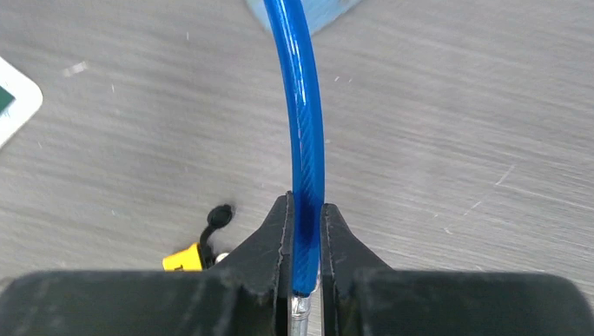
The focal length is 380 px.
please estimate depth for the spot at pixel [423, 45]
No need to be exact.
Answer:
38 cm
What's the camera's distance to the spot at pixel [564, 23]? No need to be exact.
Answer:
38 cm
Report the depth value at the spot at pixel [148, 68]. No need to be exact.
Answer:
38 cm
